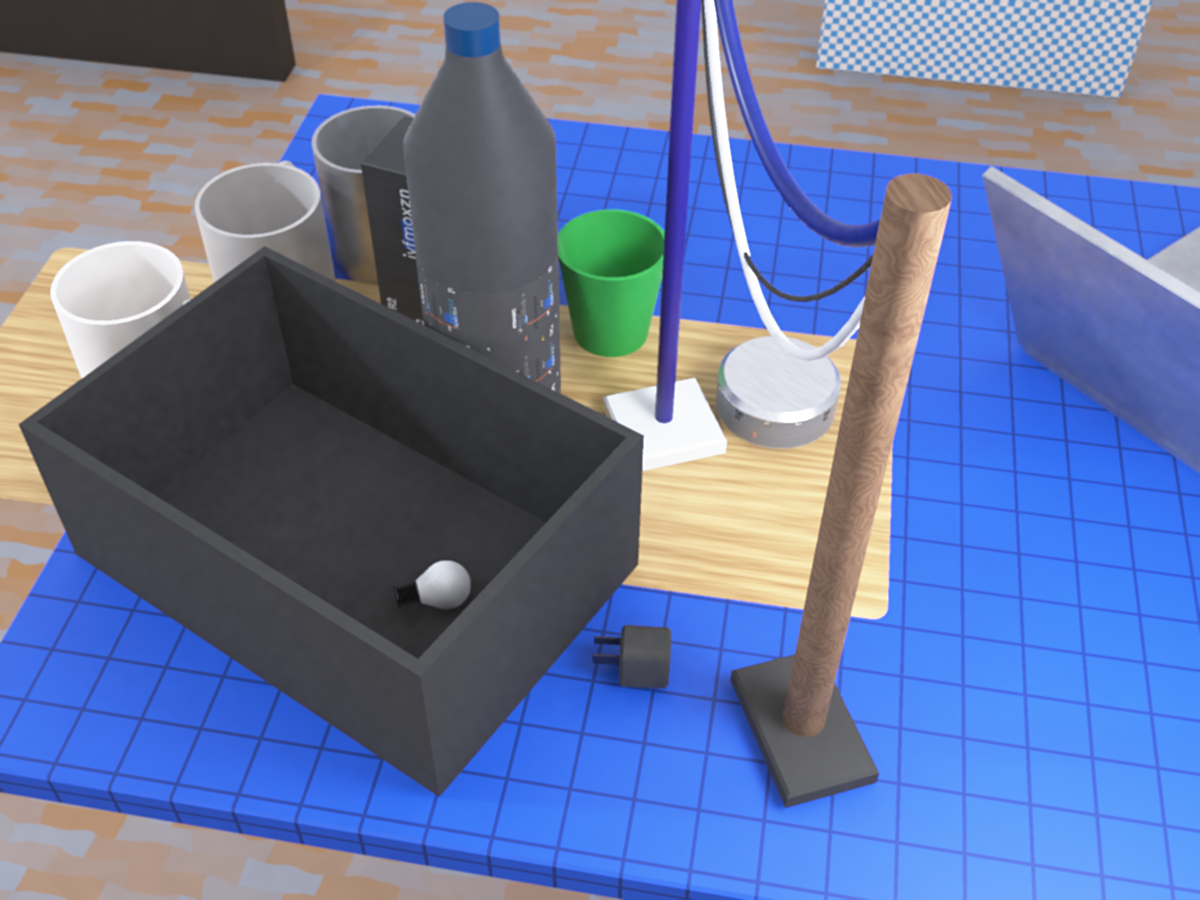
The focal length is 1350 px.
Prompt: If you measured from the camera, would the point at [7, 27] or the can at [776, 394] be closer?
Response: The can at [776, 394].

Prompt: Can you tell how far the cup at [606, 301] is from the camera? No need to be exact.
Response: 94 centimeters.

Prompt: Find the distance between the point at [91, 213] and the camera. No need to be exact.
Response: 256 centimeters.

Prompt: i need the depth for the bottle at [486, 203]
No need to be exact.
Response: 76 centimeters.

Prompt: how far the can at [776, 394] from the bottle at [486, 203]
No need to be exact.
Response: 26 centimeters.

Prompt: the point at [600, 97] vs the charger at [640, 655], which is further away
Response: The point at [600, 97].

